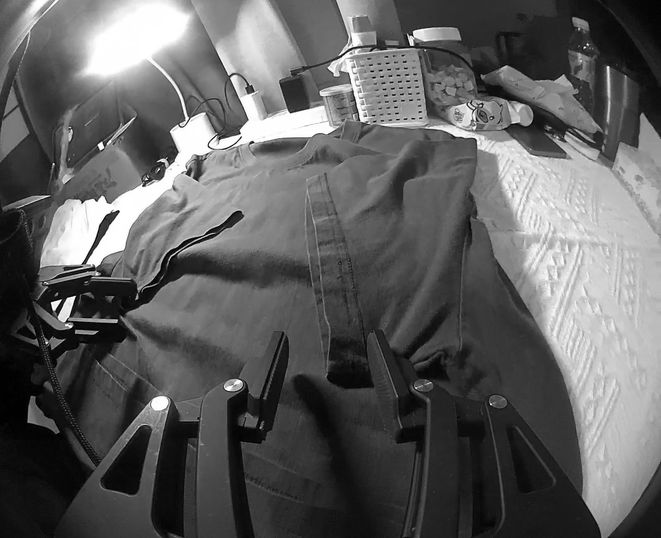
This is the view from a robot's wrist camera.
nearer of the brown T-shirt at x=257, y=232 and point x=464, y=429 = Point x=464, y=429
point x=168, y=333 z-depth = 16.1 centimeters
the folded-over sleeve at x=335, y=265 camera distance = 16.5 centimeters
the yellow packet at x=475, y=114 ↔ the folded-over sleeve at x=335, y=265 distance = 27.0 centimeters
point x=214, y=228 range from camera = 23.2 centimeters
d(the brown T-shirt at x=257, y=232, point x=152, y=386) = 15.1 centimeters
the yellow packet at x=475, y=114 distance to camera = 23.2 centimeters
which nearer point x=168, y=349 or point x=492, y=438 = Point x=492, y=438
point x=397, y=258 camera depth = 15.7 centimeters
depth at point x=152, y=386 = 13.6 centimeters
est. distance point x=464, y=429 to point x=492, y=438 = 1.3 centimeters
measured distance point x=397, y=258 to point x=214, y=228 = 17.6 centimeters
